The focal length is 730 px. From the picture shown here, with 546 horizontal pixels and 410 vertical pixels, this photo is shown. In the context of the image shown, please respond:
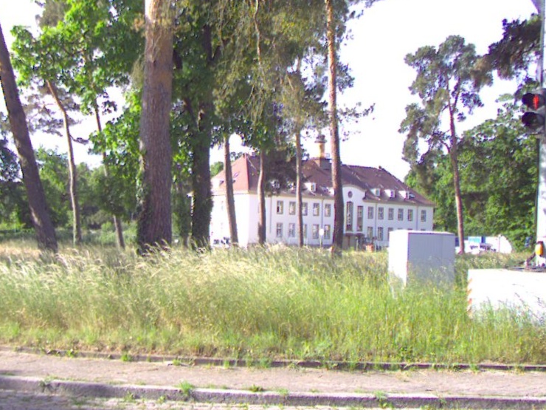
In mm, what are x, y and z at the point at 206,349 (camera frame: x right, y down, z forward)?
(-805, 1685, 8794)

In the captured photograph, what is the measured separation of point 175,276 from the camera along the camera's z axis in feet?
31.7

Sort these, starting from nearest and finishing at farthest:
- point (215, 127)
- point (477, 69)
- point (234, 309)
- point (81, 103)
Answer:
point (234, 309) → point (81, 103) → point (215, 127) → point (477, 69)

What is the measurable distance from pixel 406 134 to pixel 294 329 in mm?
67354

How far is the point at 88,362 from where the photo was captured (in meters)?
8.30

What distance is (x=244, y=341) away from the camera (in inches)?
353

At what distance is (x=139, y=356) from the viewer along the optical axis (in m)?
8.63

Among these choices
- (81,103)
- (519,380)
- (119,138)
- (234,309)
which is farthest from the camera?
(81,103)

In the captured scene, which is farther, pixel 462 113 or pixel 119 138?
pixel 462 113

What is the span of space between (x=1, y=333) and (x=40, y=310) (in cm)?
63

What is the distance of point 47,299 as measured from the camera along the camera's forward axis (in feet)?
31.5

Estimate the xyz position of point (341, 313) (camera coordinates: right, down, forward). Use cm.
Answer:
(85, 136, 974)

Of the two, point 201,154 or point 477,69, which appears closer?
point 201,154

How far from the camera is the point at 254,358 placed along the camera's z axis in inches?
344

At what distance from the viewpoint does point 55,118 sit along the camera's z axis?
57849mm

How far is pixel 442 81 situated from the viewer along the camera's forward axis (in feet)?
256

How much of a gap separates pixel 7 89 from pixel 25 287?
29.6 ft

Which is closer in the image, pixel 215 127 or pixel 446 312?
pixel 446 312

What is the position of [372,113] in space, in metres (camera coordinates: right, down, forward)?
(1.61, -1.47, 12.93)

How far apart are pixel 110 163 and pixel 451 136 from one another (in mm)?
62329

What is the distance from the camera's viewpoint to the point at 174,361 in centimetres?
850

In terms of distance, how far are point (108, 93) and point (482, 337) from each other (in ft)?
52.0

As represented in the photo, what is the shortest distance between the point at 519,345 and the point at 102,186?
587 inches
